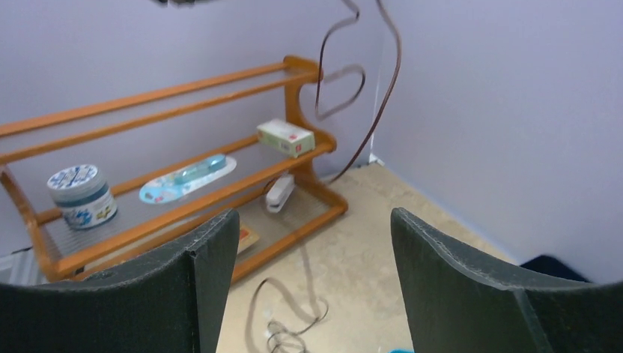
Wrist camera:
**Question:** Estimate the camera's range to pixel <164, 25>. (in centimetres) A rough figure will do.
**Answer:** 55 cm

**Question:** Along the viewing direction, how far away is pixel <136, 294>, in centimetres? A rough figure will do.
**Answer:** 7 cm

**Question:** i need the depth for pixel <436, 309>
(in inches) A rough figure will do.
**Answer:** 4 in

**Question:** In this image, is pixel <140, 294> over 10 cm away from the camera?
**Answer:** No

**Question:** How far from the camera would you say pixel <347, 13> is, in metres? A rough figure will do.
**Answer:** 0.70 m

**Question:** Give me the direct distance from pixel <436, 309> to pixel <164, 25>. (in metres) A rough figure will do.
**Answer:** 0.62 m

